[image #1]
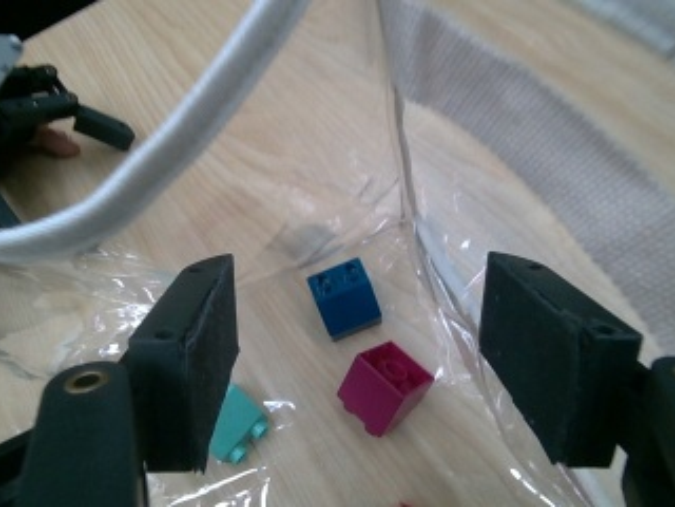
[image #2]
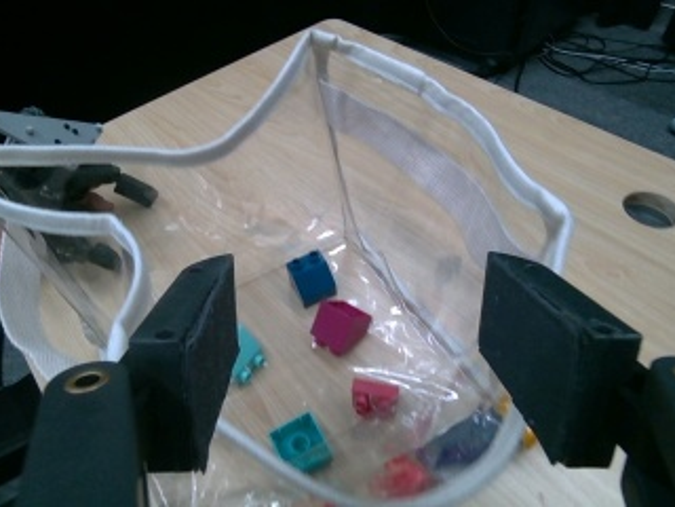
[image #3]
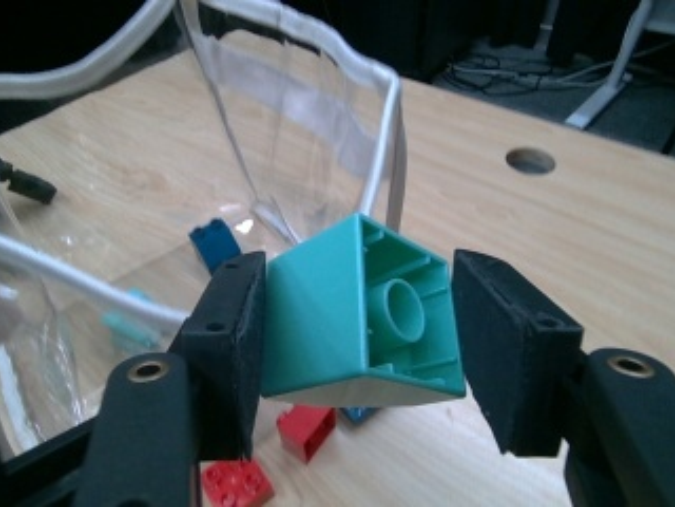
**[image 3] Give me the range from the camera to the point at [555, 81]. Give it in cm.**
192.6 cm

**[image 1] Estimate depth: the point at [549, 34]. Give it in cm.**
35.2 cm

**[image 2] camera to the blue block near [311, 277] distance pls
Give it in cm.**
37.9 cm

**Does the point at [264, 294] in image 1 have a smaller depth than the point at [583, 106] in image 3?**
yes

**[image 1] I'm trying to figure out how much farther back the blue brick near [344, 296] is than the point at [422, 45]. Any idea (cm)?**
11.5 cm

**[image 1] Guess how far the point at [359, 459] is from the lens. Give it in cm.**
23.6 cm

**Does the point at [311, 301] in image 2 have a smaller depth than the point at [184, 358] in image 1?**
no

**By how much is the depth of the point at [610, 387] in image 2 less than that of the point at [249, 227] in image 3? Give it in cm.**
35.5 cm

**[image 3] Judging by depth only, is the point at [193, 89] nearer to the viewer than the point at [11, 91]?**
no

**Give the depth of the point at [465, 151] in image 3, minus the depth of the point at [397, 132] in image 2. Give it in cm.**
21.2 cm

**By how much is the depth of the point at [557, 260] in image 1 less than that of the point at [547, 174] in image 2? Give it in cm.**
20.8 cm

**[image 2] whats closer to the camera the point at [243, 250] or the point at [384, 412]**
the point at [384, 412]

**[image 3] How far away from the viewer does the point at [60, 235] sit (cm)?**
42.8 cm

